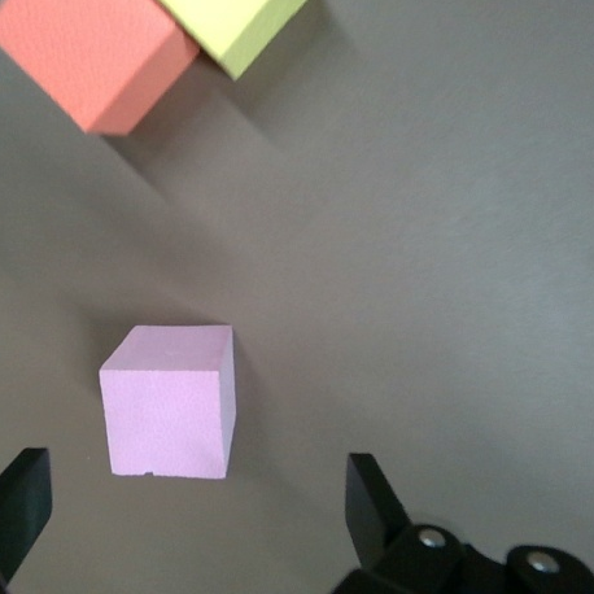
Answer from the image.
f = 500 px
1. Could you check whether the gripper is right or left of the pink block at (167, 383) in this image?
right
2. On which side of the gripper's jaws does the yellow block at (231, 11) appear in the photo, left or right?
right
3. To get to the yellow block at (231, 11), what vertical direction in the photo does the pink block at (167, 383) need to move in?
up
